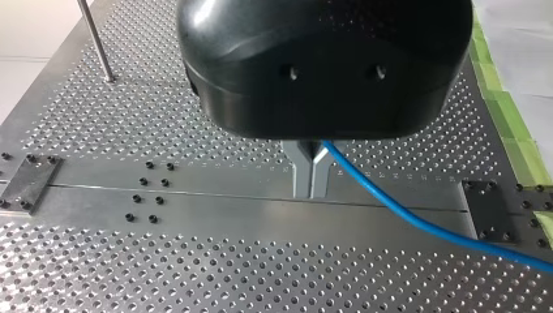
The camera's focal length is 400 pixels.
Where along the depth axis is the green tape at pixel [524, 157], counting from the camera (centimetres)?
60.2 cm
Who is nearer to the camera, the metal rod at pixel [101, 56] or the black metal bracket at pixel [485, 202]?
The black metal bracket
